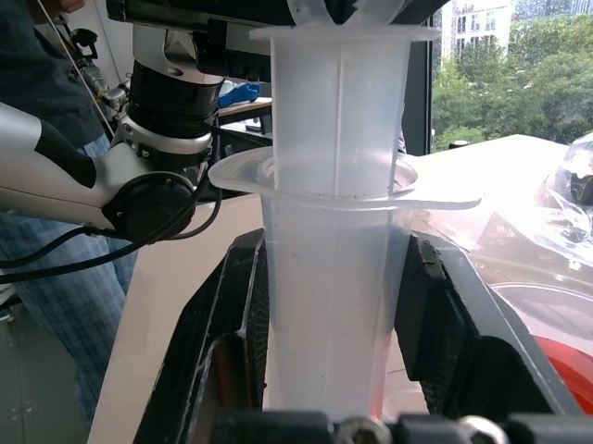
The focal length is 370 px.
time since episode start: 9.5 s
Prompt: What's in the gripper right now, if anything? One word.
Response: Syringe

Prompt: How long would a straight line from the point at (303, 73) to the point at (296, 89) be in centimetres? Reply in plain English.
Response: That's roughly 0.3 centimetres.

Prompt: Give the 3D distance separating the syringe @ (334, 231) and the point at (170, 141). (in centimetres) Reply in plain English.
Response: My estimate is 21.1 centimetres.

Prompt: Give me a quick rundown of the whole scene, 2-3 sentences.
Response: A black two-jaw gripper is closed around a large translucent plastic syringe above a white table. On the left there's a silver and black robot arm with cables, and a person in blue plaid trousers standing behind it. On the right are clear plastic packaging and something red, with trees and a building outside the window.

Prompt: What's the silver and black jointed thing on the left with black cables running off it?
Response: It's a robot arm.

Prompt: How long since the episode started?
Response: 9.5 s

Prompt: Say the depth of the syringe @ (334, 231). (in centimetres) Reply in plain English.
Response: Roughly 7.5 centimetres from the viewpoint.

